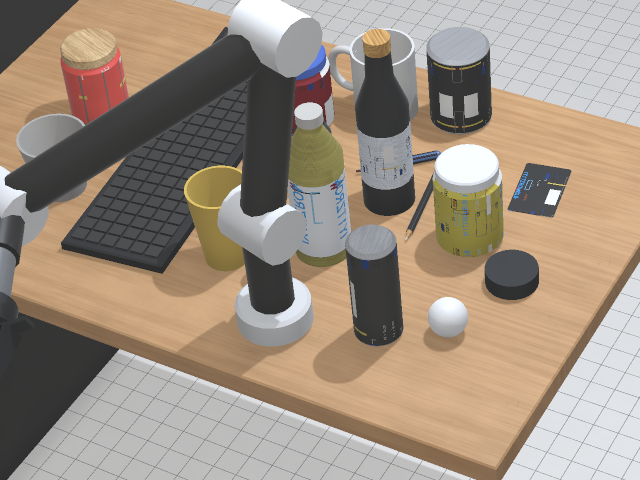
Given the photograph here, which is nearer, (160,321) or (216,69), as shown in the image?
(216,69)

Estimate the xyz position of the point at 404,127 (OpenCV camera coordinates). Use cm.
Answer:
(9.4, -12.5, 215.2)

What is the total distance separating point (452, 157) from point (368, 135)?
0.325 feet

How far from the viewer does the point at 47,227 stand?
2.261 meters

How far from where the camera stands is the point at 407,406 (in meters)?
2.003

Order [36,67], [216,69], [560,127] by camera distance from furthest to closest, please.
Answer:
[36,67] → [560,127] → [216,69]

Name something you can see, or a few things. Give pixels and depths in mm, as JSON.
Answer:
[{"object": "jar", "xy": [468, 200], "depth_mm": 2098}, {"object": "can", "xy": [374, 285], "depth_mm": 2005}]

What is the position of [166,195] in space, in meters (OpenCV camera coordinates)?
(-0.178, -0.052, 2.259)

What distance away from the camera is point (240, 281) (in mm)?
2164

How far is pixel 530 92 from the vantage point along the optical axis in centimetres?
344.9

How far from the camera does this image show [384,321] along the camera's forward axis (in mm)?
2042

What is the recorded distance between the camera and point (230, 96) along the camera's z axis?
7.833 ft

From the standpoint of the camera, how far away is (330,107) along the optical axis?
2.336m

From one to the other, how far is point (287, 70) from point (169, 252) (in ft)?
1.260

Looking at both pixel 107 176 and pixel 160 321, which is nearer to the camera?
pixel 160 321

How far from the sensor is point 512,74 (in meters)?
3.491

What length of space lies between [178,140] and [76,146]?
1.310 ft

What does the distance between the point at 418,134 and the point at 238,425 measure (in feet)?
2.465
